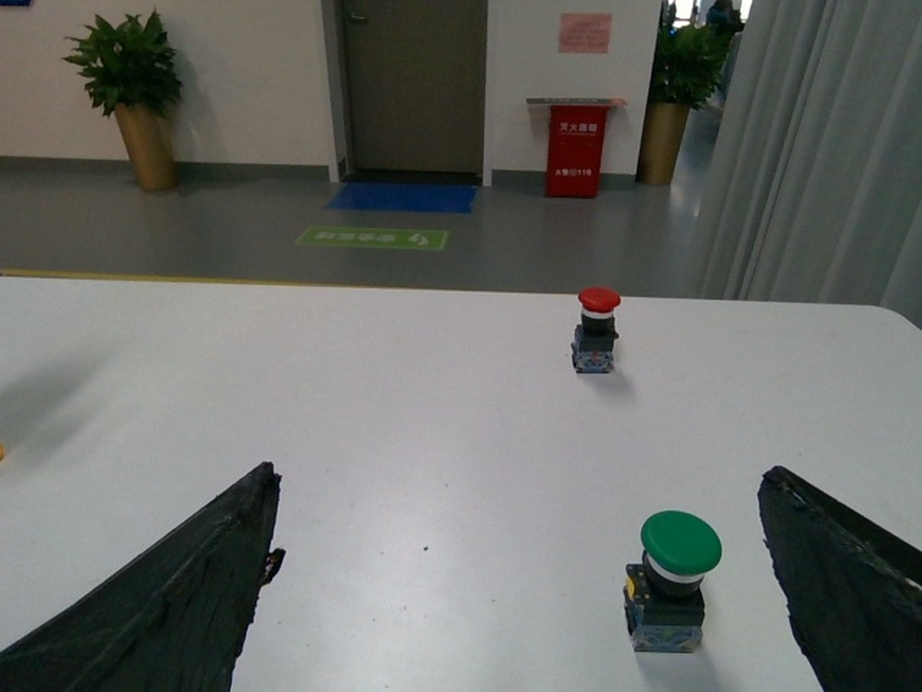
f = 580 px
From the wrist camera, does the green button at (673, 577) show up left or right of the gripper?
right
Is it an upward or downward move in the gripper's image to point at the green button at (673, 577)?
down
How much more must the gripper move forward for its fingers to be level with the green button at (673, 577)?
roughly 4.0 in
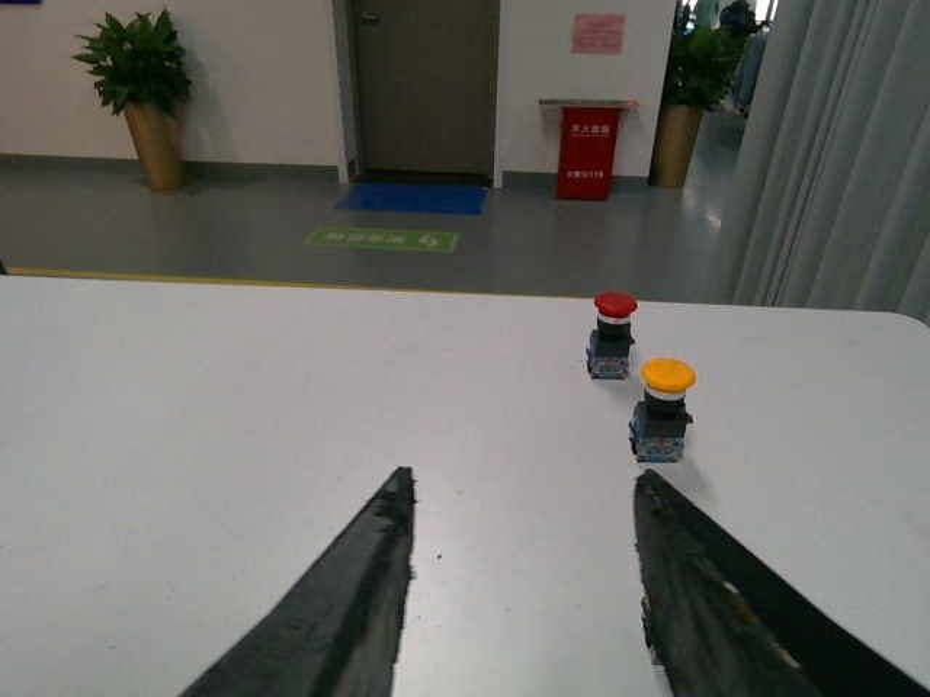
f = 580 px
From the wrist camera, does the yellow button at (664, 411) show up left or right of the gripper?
right
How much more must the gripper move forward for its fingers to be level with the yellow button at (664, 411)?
roughly 10.2 in
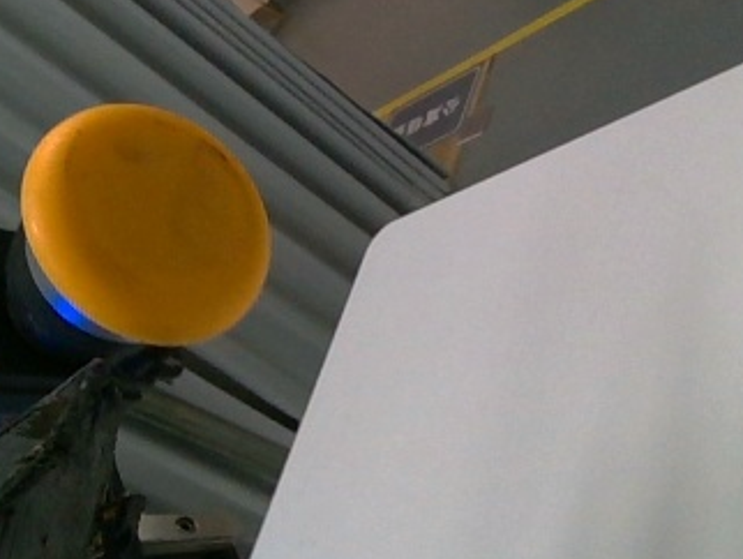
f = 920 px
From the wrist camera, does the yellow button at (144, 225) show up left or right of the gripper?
left
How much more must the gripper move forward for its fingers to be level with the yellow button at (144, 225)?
roughly 1.4 in
